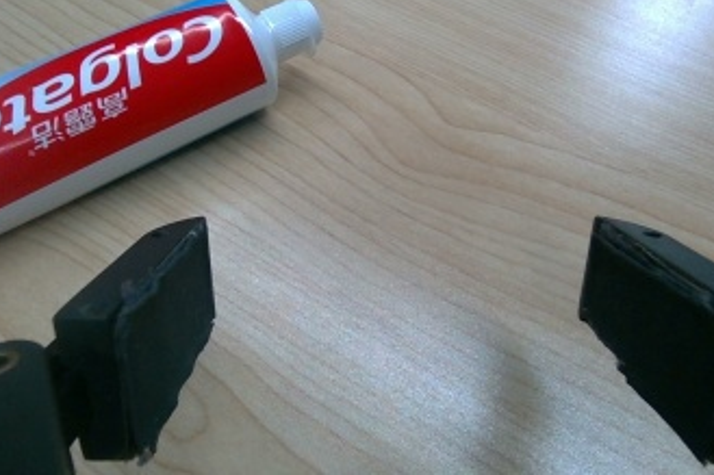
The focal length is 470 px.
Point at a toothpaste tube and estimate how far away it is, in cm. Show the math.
Location: (16, 144)
Edge pixels: (63, 54), (119, 174)
Span in pixels = √((119 - 63)² + (174 - 54)²) = 132 px
Actual span ≈ 3.5 cm
Depth = focal length · actual span / span in pixels = 470 · 3.5 / 132 = 12.5 cm
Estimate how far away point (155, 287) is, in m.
0.071
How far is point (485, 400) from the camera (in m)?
0.115
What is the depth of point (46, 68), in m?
0.125
